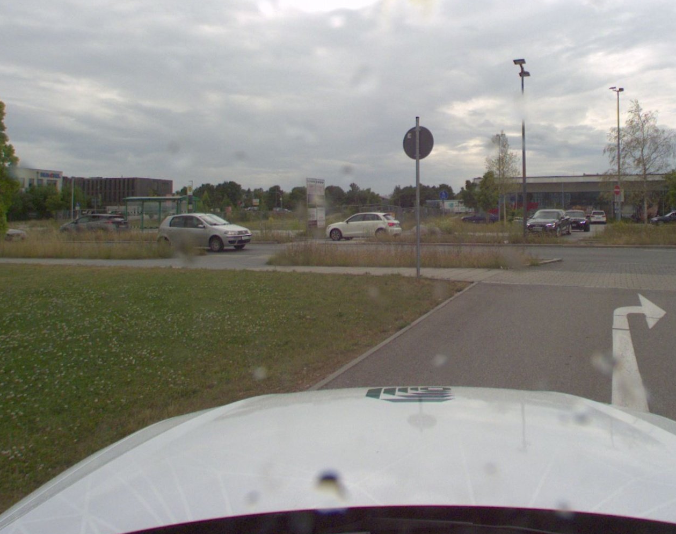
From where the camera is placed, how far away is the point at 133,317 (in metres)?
6.94

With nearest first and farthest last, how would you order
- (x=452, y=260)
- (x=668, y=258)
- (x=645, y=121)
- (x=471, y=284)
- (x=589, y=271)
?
(x=471, y=284), (x=589, y=271), (x=452, y=260), (x=668, y=258), (x=645, y=121)

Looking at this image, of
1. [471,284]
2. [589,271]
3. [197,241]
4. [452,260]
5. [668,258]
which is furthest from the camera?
[197,241]

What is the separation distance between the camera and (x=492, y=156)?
34026mm

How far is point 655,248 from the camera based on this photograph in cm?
1681

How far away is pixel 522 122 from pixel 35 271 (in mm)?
16579

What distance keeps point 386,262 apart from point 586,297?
21.3 ft

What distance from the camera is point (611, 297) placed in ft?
24.0

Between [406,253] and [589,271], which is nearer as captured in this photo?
[589,271]

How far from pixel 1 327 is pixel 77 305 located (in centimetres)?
124

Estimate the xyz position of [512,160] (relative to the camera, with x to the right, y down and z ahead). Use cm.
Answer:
(1206, -708, 3378)

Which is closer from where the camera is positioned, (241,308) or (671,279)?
(241,308)

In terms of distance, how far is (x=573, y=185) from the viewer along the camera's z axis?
71.4m

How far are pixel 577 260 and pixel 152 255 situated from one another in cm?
1301

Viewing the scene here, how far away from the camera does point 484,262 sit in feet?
40.4

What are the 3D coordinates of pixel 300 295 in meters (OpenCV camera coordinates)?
(-0.51, 0.40, 8.20)

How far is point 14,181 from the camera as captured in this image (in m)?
21.1

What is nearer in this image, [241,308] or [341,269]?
[241,308]

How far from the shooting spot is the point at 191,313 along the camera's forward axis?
23.2 feet

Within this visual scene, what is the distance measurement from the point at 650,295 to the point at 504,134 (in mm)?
28759

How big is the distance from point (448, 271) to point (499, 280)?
7.27 ft

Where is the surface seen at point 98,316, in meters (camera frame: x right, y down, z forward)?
(-2.90, 0.55, 7.05)

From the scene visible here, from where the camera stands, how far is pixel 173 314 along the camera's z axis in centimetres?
694
